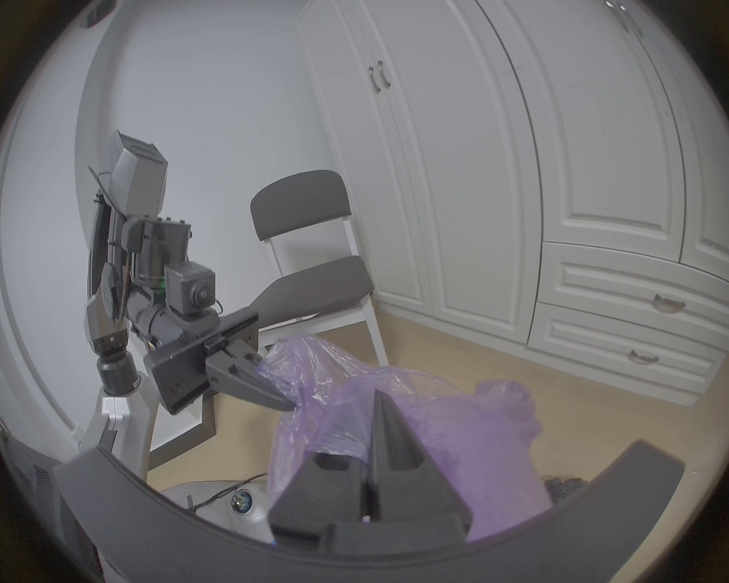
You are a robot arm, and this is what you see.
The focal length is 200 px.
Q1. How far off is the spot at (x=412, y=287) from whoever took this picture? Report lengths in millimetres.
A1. Approximately 866 millimetres.

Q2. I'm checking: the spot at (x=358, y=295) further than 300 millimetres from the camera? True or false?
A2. true

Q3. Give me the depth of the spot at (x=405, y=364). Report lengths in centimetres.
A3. Approximately 75.9 centimetres.

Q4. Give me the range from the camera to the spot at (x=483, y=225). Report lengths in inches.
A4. Close to 19.9 inches.

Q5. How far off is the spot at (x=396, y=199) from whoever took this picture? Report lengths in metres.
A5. Roughly 0.699 metres.

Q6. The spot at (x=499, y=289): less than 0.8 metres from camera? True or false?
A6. true

